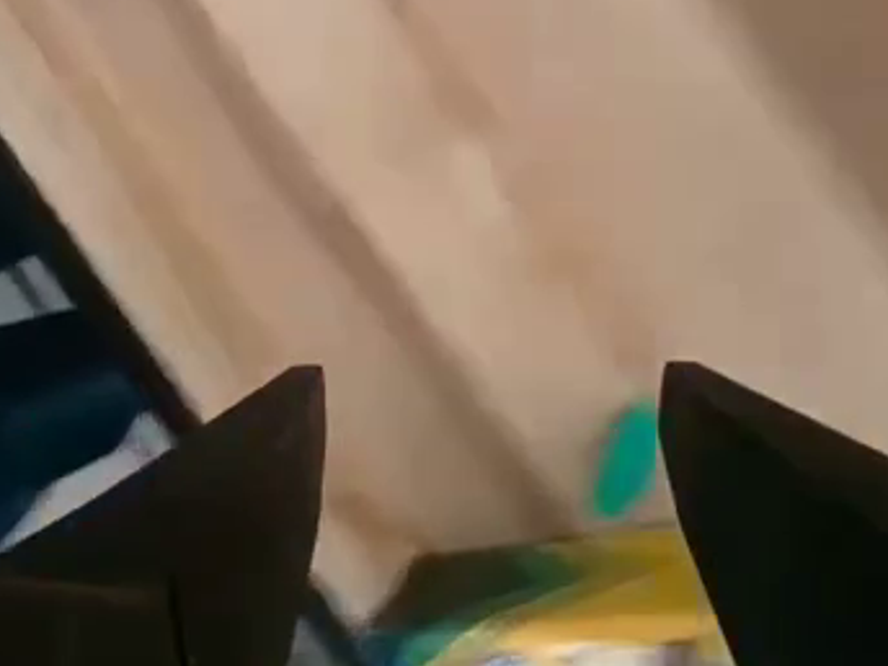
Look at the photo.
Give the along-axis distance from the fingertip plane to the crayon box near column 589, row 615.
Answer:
Roughly 1.6 inches.
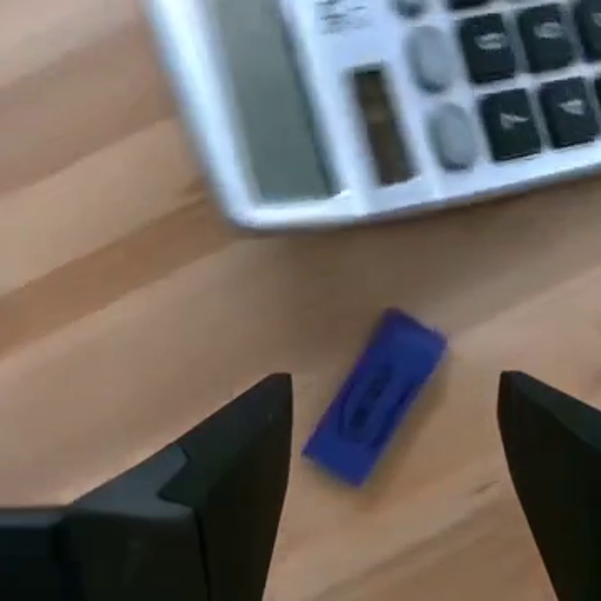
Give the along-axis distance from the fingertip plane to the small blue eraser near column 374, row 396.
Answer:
Roughly 1.5 inches.
